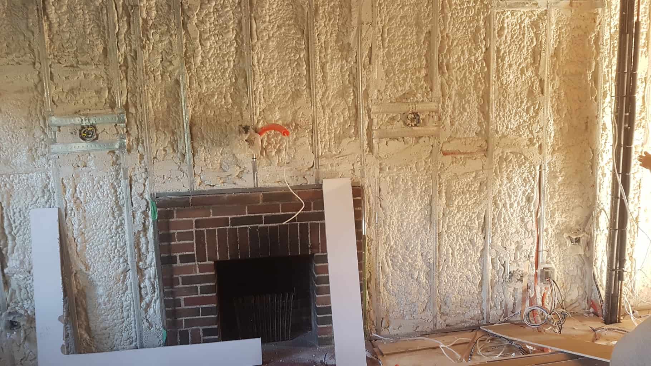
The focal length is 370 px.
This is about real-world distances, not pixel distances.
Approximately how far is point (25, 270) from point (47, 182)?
51cm

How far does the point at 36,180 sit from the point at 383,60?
2.04 m

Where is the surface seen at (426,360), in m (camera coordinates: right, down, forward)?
(0.58, 1.02, 2.14)

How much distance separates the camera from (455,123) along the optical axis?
2273 mm

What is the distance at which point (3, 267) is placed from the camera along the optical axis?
2049 mm

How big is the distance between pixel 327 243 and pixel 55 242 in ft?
4.87

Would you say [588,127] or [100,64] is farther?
[588,127]

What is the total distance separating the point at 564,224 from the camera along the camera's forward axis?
96.8 inches

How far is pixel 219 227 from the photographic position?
2.11 meters

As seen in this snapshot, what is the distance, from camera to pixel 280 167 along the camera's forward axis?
216 cm

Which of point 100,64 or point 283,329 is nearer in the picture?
point 100,64

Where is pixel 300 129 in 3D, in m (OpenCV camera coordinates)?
(-0.14, -0.31, 2.16)

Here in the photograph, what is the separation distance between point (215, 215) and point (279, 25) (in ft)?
3.70

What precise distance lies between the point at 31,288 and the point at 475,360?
2.52 meters

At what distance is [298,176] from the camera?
7.16 ft

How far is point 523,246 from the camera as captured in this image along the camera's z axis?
242 centimetres

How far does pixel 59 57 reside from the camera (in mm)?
1975

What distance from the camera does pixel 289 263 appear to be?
247 centimetres

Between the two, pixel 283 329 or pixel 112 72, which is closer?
pixel 112 72

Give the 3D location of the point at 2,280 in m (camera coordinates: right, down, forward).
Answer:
(-1.78, 0.54, 2.05)

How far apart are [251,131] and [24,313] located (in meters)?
1.62
